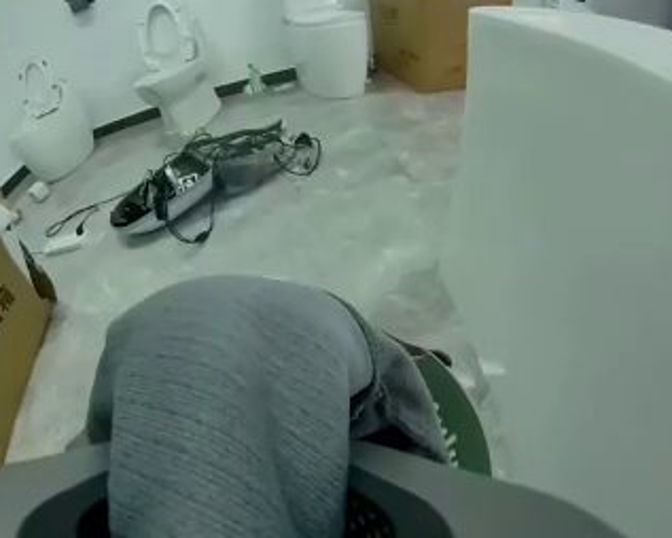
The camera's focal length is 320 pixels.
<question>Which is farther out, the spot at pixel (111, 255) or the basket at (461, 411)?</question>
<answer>the spot at pixel (111, 255)</answer>
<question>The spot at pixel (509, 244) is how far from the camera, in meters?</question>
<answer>0.486 m</answer>
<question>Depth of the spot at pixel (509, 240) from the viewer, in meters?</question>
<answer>0.485 m</answer>
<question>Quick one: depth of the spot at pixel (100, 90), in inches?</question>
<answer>68.4 in</answer>
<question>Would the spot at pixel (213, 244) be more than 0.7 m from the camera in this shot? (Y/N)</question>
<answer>Y</answer>
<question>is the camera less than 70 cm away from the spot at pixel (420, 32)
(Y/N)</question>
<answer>N</answer>
